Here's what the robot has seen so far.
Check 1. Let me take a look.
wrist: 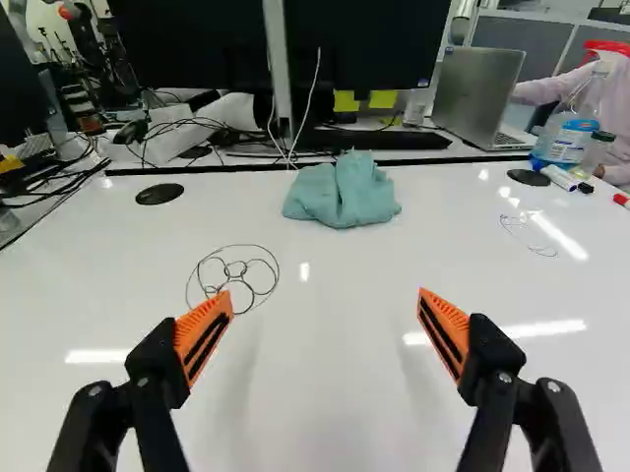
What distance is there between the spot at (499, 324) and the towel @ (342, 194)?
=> 296mm
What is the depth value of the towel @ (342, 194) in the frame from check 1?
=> 427mm
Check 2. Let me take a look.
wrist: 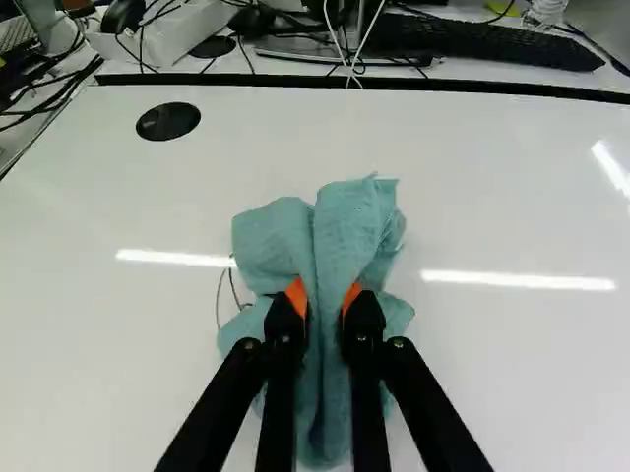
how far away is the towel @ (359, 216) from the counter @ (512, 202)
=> 217mm
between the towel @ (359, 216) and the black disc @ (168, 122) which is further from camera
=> the black disc
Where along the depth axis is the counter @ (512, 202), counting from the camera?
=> 264mm
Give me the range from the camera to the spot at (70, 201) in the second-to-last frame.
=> 446mm
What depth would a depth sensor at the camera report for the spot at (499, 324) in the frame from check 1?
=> 259mm
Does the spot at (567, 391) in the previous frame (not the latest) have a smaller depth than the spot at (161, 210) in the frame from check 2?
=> yes
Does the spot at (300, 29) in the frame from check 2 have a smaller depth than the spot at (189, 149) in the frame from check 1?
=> yes
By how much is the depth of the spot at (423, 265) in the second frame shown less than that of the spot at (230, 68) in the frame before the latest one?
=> 335mm
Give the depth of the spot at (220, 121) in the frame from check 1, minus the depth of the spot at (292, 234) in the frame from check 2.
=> 512mm
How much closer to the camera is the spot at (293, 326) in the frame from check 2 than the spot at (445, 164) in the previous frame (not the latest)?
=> 474mm
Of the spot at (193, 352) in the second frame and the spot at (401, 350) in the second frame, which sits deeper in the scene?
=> the spot at (193, 352) in the second frame
